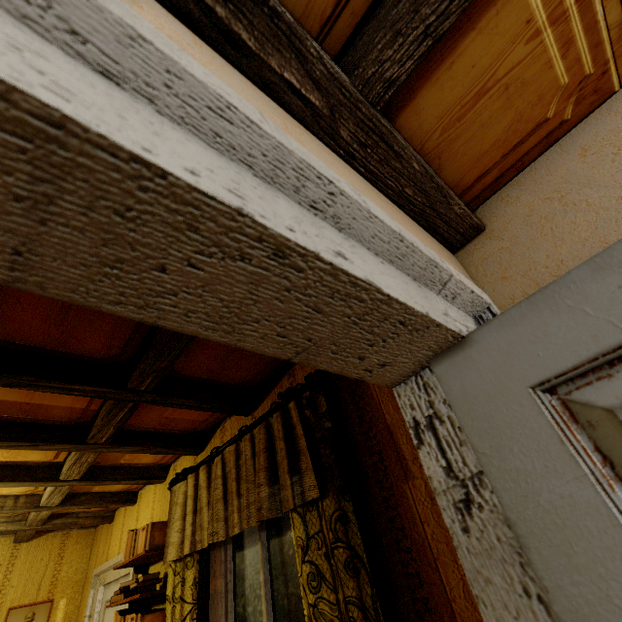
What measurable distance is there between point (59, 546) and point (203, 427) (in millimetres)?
3601

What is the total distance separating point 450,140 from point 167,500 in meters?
3.59

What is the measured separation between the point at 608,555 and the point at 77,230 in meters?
0.76

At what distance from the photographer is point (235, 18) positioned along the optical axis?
0.72 metres

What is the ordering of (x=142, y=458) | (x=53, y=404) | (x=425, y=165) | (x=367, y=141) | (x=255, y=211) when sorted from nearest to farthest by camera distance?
1. (x=255, y=211)
2. (x=367, y=141)
3. (x=425, y=165)
4. (x=53, y=404)
5. (x=142, y=458)

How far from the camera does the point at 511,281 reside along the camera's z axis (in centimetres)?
122

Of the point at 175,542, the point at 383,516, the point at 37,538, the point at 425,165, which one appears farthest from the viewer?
the point at 37,538

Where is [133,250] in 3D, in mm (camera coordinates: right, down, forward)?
(-198, -68, 347)

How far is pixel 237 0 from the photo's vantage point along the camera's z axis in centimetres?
69

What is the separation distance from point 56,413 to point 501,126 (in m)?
2.90

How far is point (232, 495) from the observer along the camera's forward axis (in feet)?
6.04

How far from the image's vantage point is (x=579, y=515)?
445mm

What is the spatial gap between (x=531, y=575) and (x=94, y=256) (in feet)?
2.51

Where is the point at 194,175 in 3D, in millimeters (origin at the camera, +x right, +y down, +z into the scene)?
(-119, -139, 318)

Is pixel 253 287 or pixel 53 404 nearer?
pixel 253 287

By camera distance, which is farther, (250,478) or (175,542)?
(175,542)

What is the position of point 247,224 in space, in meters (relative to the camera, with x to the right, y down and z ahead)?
(-0.07, -0.10, 0.35)

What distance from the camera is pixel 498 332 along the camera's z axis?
1.98 ft

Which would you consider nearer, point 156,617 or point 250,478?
point 250,478

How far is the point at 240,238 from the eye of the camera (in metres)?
0.36

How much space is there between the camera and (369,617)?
109cm

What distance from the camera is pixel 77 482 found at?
8.95ft

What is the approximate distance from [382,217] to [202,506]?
7.36 feet
